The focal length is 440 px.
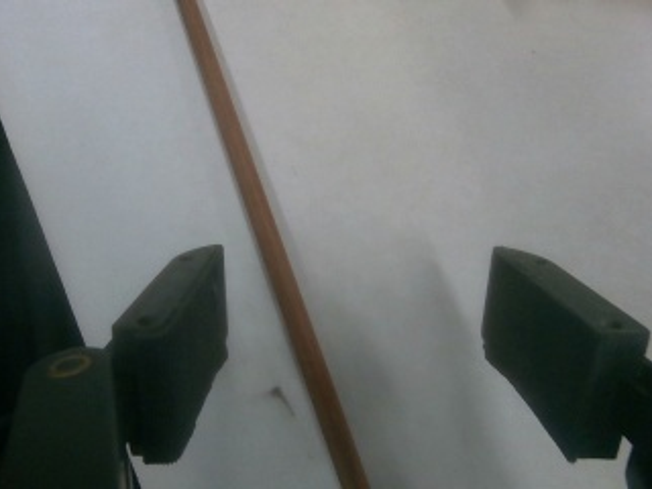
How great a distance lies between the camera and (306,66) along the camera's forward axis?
0.132 meters

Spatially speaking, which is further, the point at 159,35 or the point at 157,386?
the point at 159,35

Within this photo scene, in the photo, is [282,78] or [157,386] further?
[282,78]

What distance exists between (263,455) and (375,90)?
0.110m

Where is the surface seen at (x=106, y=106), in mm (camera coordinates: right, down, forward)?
(-66, -42, 131)

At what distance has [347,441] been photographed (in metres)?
0.123

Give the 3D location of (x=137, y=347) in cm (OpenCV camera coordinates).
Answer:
(-2.9, 1.6, 6.6)

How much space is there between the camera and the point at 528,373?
8.2 centimetres

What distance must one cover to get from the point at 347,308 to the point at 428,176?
45 millimetres

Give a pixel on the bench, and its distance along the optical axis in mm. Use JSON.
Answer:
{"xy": [496, 123], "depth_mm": 130}

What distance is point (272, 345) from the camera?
125mm

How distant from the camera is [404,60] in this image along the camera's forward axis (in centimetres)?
13.2

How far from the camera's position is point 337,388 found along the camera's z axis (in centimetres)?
12.4

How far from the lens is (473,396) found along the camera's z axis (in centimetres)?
12.4

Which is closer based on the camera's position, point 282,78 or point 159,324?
point 159,324

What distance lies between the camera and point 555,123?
5.10 inches

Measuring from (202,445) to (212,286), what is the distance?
0.196ft

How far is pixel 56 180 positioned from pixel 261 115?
0.065 meters
